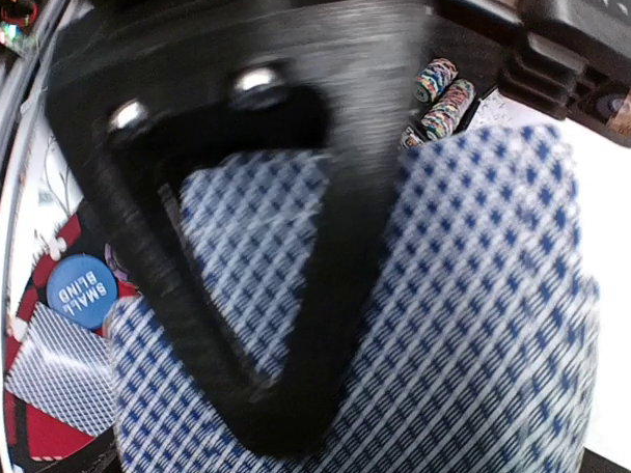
Input: Estimate the real-world distance between the point at x=564, y=77 and the point at x=600, y=244.
[A] 567 millimeters
[B] 2345 millimeters
[C] 1154 millimeters
[D] 279 millimeters
Output: A
Input: Which object, the point at x=600, y=244 or the point at x=564, y=77, has more distance to the camera?
[A] the point at x=600, y=244
[B] the point at x=564, y=77
Output: A
Input: Estimate the distance that separates the point at x=240, y=175 and the point at x=159, y=194.
[A] 16 millimeters
[B] 156 millimeters
[C] 34 millimeters
[D] 72 millimeters
Output: A
Input: So how far away from us is the point at x=240, y=175 in this picture?
[A] 125 millimeters
[B] 65 millimeters
Output: B
